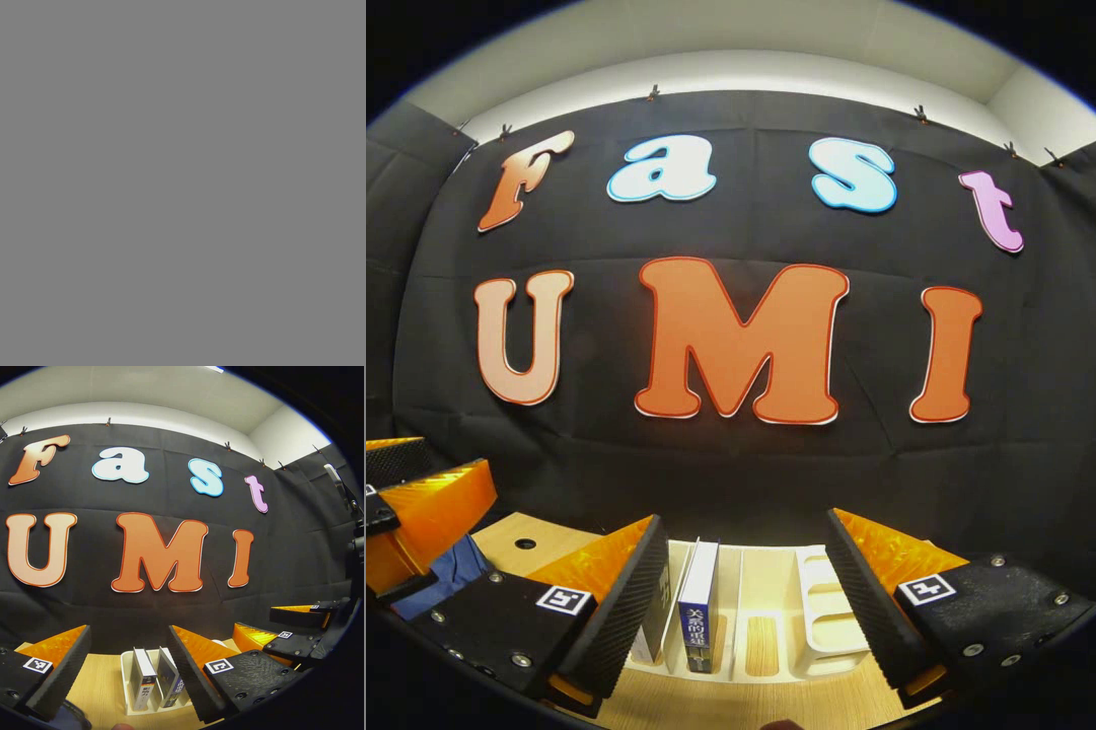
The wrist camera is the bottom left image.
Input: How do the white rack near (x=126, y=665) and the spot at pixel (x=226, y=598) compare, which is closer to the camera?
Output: white rack near (x=126, y=665)
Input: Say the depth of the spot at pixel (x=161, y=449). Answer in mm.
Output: 632
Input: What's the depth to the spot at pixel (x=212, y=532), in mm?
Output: 689
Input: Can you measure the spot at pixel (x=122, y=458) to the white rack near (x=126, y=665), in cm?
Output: 88.9
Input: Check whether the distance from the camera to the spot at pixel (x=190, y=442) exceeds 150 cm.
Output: Nope.
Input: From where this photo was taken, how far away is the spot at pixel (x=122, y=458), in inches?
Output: 22.0
